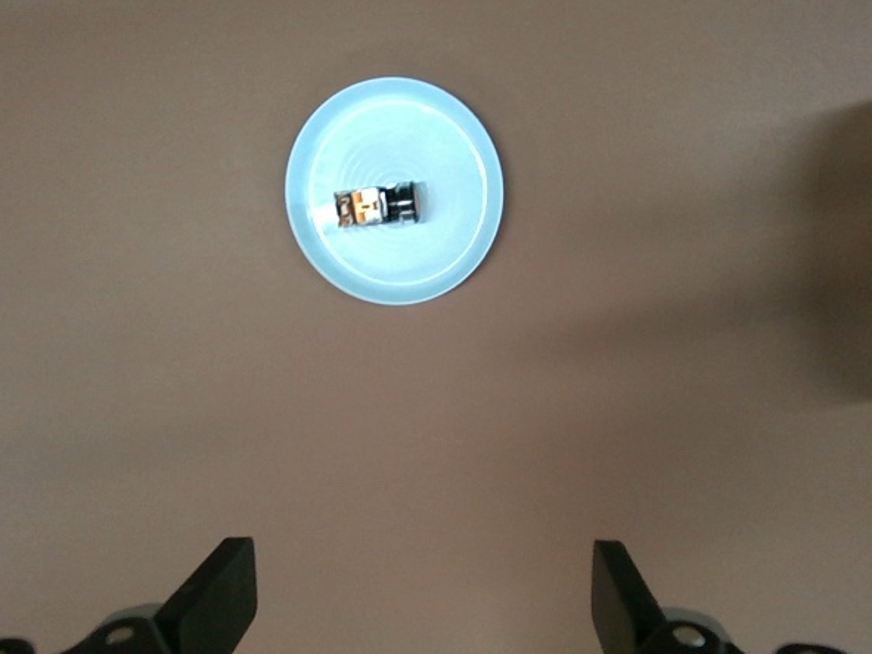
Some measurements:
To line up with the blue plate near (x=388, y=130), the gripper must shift left.
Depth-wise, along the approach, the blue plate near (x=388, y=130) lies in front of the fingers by 33cm.
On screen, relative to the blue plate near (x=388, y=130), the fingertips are lower.
